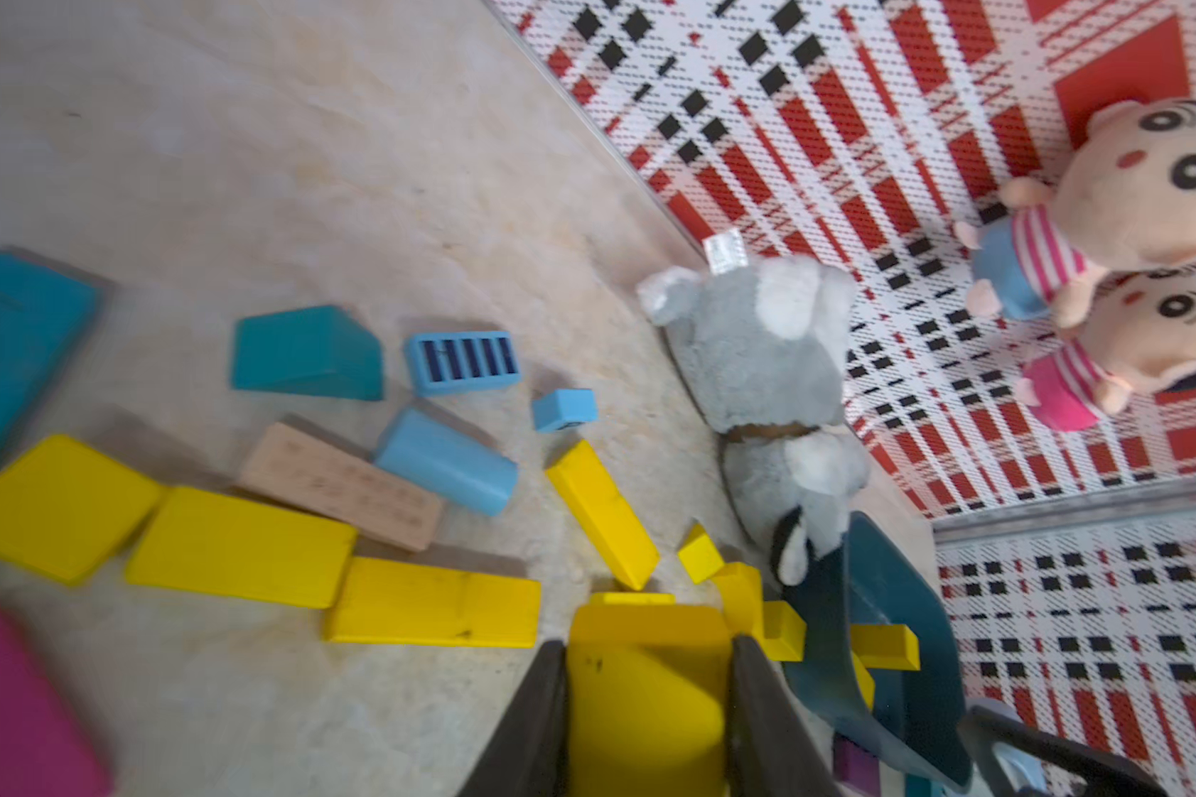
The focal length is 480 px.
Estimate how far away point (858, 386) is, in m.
0.690
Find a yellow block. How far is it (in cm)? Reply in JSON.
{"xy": [222, 546], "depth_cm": 16.7}
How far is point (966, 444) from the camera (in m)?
0.712
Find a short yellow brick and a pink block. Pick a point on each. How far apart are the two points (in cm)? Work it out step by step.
Short yellow brick: at (403, 602), depth: about 20.1 cm
Pink block: at (853, 762), depth: about 40.0 cm
Offset across the image: about 34.4 cm
Depth offset = 40.0 - 20.1 = 19.9 cm
Total distance = sqrt(offset across the image^2 + depth offset^2) = sqrt(34.4^2 + 19.9^2) = 39.7 cm
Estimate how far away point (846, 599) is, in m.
0.368
